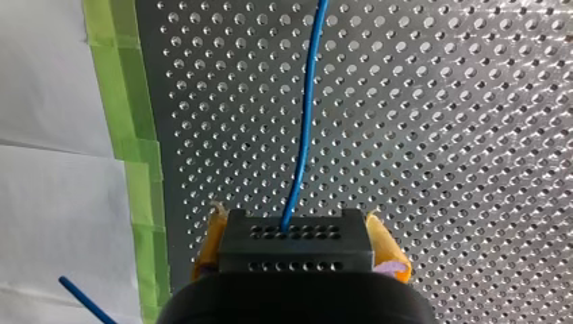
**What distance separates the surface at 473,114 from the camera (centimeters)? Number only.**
36.6

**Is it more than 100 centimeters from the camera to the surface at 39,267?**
No

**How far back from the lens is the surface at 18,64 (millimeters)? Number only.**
403

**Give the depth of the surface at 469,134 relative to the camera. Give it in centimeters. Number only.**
37.5

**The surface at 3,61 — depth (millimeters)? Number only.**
404

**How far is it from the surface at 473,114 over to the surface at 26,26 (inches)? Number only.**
16.6

